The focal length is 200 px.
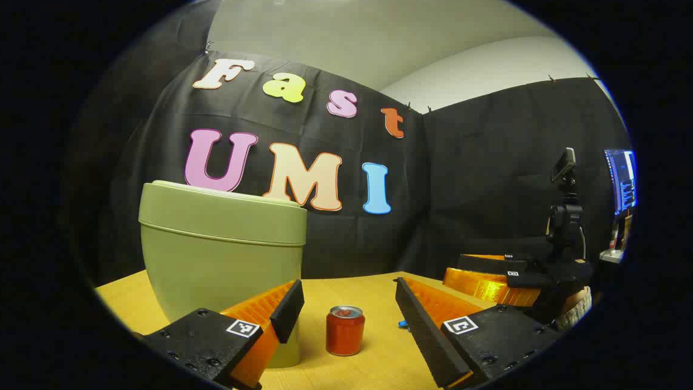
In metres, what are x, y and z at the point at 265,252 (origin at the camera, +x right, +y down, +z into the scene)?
(-0.068, 0.055, 0.145)

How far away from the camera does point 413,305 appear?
0.091 m

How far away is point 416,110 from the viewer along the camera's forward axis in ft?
4.405

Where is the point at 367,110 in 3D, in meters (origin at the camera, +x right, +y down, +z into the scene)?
(0.125, -0.575, 1.053)

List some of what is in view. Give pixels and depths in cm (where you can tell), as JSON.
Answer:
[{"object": "monitor", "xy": [623, 181]}, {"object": "stand", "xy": [566, 214]}, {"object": "wooden table", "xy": [373, 365]}, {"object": "green bin", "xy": [222, 263], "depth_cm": 12.4}, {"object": "small blue crumpled paper", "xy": [403, 323]}, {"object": "red pop can", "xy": [344, 330], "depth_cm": 19.2}]

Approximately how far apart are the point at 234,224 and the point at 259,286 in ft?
0.213

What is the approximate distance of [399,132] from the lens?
1.141m

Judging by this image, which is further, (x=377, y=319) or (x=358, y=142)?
(x=358, y=142)

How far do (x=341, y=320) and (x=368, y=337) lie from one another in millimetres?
142

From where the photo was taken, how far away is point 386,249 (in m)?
0.910

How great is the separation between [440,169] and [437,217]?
1.069 ft

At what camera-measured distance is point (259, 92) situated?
2.410ft

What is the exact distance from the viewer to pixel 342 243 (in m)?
0.807

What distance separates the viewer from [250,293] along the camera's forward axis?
13.3cm

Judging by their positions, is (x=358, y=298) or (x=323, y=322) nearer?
(x=323, y=322)

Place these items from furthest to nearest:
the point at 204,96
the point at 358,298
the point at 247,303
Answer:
1. the point at 204,96
2. the point at 358,298
3. the point at 247,303

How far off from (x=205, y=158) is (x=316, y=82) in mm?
760

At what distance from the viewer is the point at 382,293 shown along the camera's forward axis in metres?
0.547
